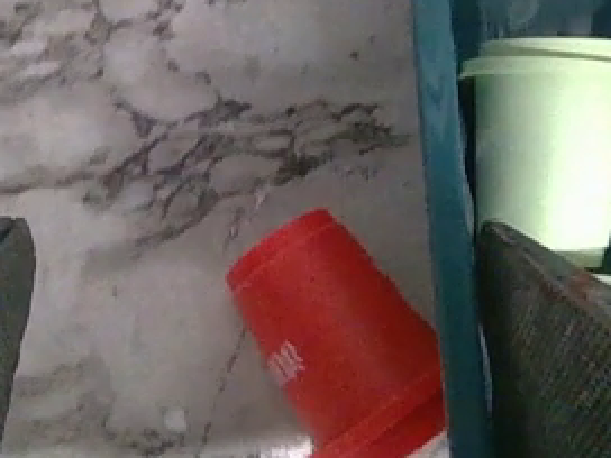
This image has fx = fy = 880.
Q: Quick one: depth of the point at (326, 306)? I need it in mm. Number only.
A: 155
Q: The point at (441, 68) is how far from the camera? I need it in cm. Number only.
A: 12.9
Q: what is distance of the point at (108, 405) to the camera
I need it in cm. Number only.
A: 17.2
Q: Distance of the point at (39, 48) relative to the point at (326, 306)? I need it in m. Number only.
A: 0.081
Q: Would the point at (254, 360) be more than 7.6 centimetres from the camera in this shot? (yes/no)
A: Yes.
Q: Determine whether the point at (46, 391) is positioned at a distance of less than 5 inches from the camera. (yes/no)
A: No.
